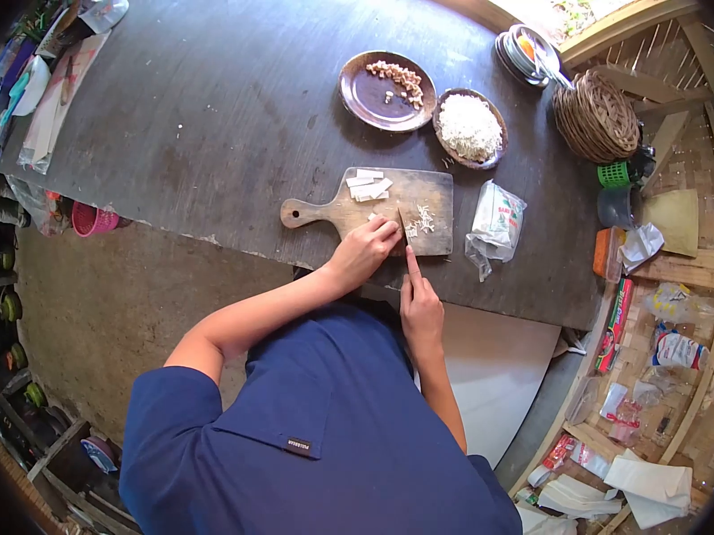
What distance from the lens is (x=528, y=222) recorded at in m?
0.558

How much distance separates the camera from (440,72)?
479 mm

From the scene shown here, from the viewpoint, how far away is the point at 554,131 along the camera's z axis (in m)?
0.556

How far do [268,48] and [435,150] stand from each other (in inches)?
16.49

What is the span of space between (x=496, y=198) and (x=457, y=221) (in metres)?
0.096

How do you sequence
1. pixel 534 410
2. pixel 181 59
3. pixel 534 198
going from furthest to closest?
pixel 534 410, pixel 534 198, pixel 181 59

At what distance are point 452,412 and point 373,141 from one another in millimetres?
524

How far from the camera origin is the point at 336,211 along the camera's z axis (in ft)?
1.540

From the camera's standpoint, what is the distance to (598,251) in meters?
0.612

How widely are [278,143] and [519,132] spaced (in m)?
0.570

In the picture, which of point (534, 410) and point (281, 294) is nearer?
point (281, 294)

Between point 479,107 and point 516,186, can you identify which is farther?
point 516,186

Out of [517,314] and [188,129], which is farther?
[517,314]

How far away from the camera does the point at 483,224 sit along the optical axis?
51.0 centimetres

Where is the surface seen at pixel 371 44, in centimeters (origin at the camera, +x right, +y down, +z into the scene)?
(2.8, -48.1, 44.6)

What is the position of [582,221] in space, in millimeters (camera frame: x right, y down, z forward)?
(680, -132, 611)

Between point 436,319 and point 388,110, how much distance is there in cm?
40.1

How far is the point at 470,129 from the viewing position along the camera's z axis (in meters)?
0.465

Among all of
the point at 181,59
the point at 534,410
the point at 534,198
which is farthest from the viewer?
the point at 534,410

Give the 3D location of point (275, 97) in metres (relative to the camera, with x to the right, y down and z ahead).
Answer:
(-0.158, -0.323, 0.434)

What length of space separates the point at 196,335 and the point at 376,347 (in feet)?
0.901

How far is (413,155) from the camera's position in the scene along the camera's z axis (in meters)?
0.495

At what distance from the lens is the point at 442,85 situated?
483 mm
